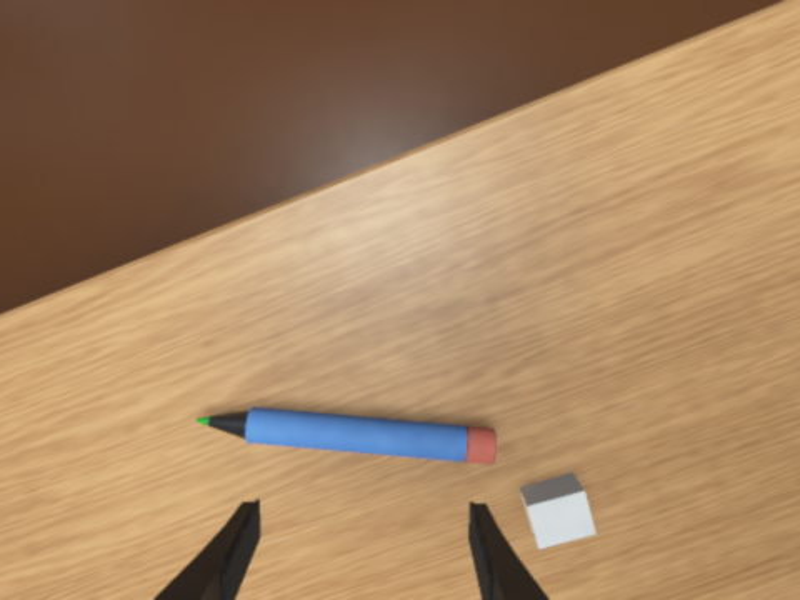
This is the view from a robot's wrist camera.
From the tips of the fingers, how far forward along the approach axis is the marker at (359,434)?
81 mm.
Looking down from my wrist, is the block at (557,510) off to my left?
No.
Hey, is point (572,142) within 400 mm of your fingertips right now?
Yes.
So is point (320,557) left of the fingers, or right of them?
Left.
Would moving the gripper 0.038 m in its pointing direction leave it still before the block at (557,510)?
Yes.
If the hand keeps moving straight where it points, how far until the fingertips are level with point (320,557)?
98 mm.
